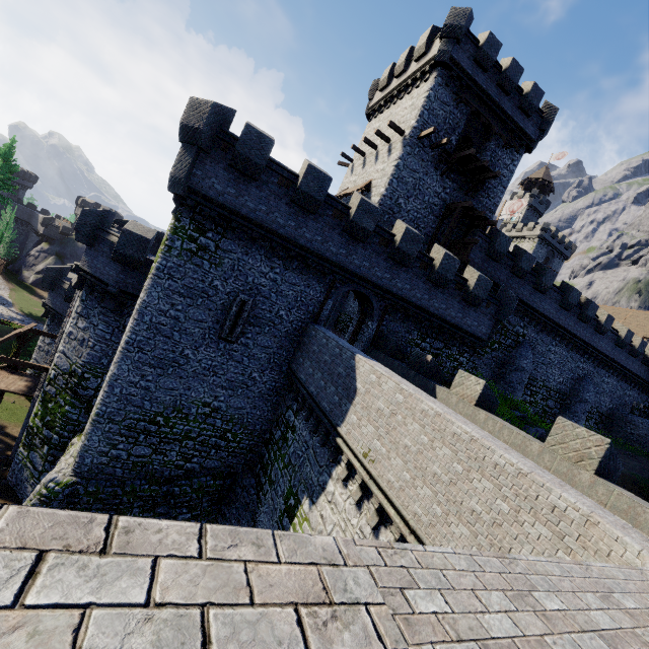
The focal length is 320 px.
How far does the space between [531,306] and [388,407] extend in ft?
75.8

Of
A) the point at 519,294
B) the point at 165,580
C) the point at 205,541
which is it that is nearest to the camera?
the point at 165,580

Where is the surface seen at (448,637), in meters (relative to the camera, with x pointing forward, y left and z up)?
(1.54, -0.59, -1.49)

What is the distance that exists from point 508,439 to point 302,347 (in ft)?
32.0

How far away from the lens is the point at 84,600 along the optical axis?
3.47 feet

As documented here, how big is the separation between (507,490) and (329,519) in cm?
672

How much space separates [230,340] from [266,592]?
600 inches

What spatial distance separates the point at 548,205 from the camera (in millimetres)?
75062

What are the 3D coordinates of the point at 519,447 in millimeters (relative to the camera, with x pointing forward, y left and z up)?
(9828, -5912, -3732)

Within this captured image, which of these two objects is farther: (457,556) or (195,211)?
(195,211)

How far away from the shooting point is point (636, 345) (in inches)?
1288

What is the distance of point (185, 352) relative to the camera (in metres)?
15.5

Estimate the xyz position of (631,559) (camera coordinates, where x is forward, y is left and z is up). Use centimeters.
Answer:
(422, -399, -305)

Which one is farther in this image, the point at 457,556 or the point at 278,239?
the point at 278,239

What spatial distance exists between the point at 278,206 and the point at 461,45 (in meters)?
18.2

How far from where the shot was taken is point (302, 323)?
1733cm

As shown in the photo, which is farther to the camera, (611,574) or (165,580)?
(611,574)

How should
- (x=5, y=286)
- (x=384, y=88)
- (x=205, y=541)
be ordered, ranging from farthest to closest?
1. (x=5, y=286)
2. (x=384, y=88)
3. (x=205, y=541)

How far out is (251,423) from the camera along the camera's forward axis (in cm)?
1756

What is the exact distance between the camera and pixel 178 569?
50.9 inches

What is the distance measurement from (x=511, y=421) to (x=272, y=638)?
22.8m

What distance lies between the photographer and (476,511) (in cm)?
629

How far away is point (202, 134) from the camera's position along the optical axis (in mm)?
13000
